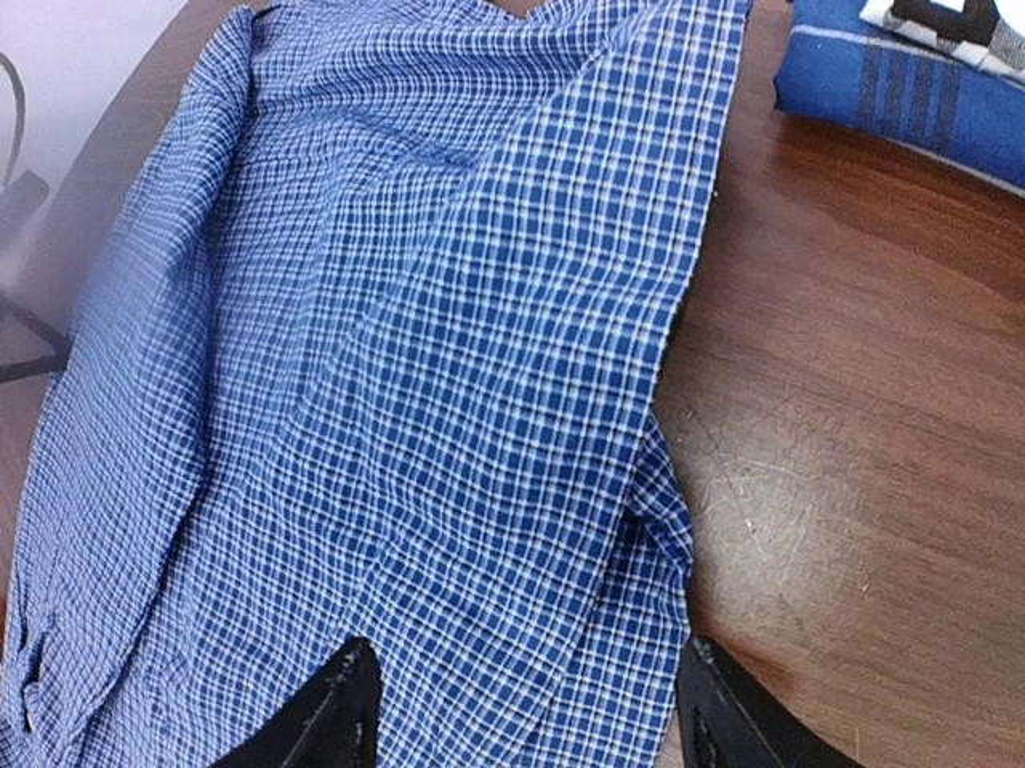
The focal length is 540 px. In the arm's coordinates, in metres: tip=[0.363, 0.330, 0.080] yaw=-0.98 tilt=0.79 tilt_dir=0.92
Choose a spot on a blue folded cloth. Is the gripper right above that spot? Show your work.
Blue folded cloth: pixel (897, 80)
Spot straight below the gripper: (587, 634)
Gap right in the image: about 0.118 m
Gap up in the image: about 0.149 m
Image right, in the arm's axes = (cos(yaw), sin(yaw)) = (cos(-0.98), sin(-0.98)) = (0.557, -0.830)
Image up, in the arm's axes = (-sin(yaw), cos(yaw)) = (0.830, 0.557)
Move = gap right * image right + gap up * image up = 0.118 * (0.557, -0.830) + 0.149 * (0.830, 0.557) = (0.189, -0.015) m
Goal = tip + move = (0.363, 0.330) + (0.189, -0.015) = (0.552, 0.315) m
Length of the move = sqrt(0.189^2 + (-0.015)^2) = 0.190 m
Lined up (within 0.02 m)? 0.190 >= 0.02, so no
